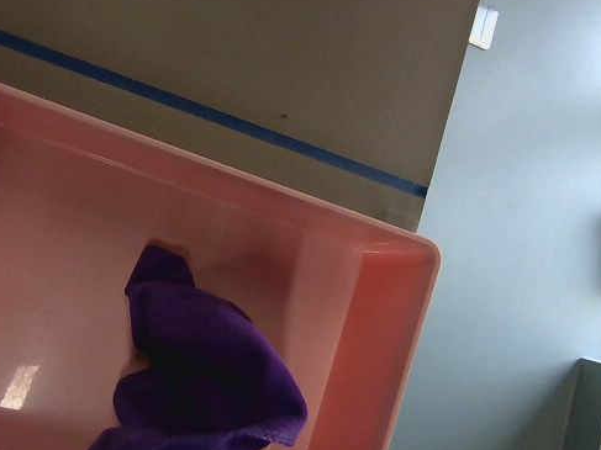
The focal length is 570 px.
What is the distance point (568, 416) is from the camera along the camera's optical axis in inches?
57.99

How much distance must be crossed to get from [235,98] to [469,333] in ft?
3.64

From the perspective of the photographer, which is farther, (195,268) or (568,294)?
(568,294)

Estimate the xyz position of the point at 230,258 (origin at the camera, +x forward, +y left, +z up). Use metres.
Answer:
(0.446, 0.055, -0.026)

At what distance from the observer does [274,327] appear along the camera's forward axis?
456 millimetres

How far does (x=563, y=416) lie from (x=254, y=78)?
138.1 cm

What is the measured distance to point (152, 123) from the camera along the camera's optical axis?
43.1cm

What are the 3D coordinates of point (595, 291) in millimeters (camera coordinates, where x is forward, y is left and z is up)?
(1514, -771, -175)

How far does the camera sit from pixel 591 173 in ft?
4.97

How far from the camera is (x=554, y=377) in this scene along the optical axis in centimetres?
146.9

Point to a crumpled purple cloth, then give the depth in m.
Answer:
(205, 393), 0.425 m

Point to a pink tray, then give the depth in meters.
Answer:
(393, 312), 0.419 meters

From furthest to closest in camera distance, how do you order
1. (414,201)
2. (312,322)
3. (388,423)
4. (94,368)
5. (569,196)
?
(569,196)
(414,201)
(312,322)
(94,368)
(388,423)

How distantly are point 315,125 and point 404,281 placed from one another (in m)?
0.15

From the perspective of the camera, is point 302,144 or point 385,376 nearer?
point 385,376

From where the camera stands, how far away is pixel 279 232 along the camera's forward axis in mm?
459

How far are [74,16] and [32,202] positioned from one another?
0.459 feet

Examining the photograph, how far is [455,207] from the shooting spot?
1.39 m

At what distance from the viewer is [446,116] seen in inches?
20.13
